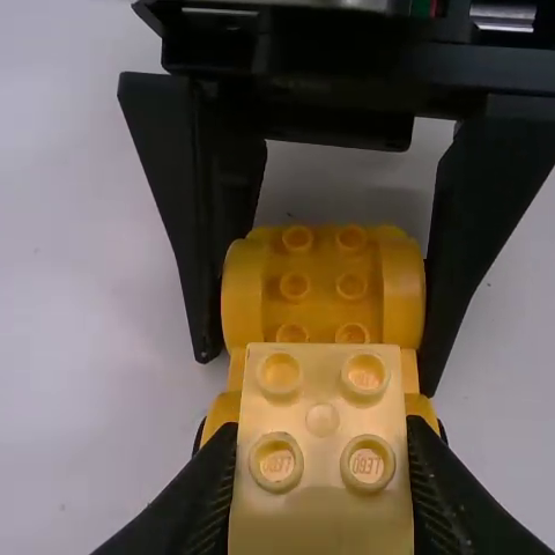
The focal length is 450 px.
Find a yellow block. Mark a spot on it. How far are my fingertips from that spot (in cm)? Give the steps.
Where the fingertips would meet: at (322, 445), depth ≈ 9.5 cm
Yellow block: at (322, 486), depth ≈ 7.9 cm
Ahead = object depth - fingertip depth = 7.9 - 9.5 = -1.6 cm
Right of the fingertips ≈ 0.0 cm
Down from the fingertips ≈ 0.1 cm
Distance = √(ahead² + right² + down²) = √((-1.6)² + 0.0² + 0.1²) = 1.6 cm
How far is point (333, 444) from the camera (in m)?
0.082
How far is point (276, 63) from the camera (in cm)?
9.6
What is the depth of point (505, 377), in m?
0.140
